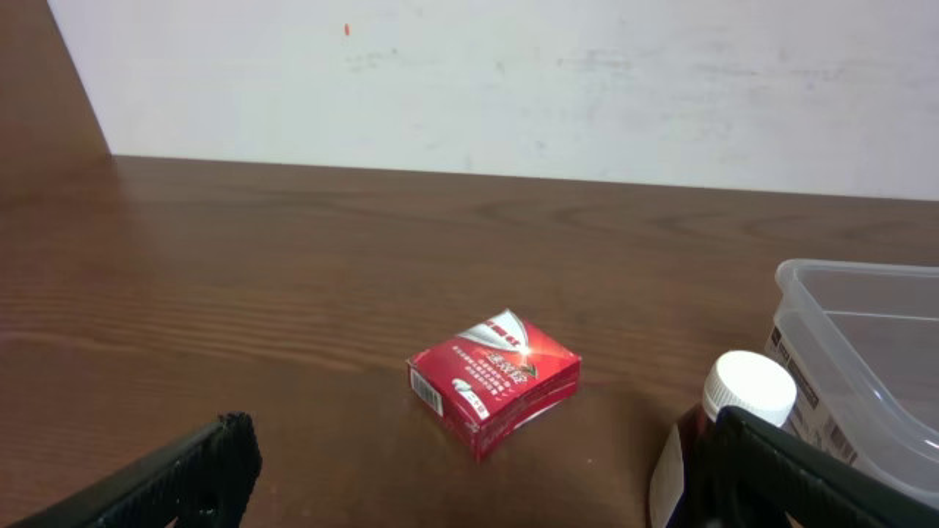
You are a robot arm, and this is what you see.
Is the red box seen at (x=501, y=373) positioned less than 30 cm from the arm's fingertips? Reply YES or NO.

YES

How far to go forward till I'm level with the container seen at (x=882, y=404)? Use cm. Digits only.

8.4

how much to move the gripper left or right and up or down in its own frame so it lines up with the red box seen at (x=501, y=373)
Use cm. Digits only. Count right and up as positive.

1.7, -10.9

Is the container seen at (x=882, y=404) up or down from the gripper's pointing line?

down

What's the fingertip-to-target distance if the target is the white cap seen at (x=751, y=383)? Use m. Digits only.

0.139

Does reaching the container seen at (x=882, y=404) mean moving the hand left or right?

right

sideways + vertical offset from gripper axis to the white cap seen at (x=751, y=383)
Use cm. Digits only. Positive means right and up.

10.8, -4.9

